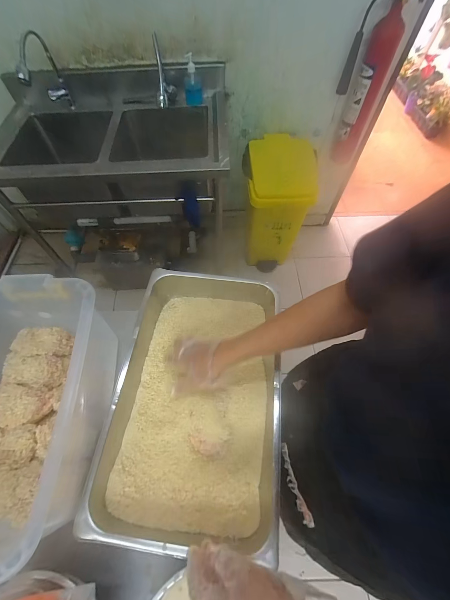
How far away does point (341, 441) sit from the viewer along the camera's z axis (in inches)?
13.72

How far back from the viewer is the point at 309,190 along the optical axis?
49.04 inches

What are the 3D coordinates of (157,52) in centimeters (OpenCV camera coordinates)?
(-26.9, -98.4, 101.9)

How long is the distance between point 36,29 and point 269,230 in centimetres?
141.4

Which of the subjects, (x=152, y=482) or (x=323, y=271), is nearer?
(x=152, y=482)

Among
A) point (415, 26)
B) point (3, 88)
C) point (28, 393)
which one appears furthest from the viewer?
point (3, 88)

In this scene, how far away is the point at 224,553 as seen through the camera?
0.31 meters

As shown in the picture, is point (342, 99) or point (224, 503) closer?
point (224, 503)

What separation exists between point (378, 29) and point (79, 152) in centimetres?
145.3

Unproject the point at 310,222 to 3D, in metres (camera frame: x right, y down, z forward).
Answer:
(0.629, -0.571, 1.951)

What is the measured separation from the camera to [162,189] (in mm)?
1005

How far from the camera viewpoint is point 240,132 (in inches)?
53.14

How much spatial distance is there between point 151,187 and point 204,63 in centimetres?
61.3

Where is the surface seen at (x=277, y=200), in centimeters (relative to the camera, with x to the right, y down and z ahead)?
(24.4, -46.6, 123.0)

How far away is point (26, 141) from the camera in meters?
1.20

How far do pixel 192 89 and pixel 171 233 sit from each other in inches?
31.74

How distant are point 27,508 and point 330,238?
205.7 centimetres

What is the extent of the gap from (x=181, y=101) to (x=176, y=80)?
0.09 meters

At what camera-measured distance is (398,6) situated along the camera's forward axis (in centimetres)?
100.2

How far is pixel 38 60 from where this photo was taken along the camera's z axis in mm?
1124

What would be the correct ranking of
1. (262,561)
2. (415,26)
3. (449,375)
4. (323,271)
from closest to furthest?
(449,375), (262,561), (415,26), (323,271)

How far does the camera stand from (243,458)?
52.5cm

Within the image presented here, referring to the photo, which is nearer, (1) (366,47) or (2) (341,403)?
(2) (341,403)
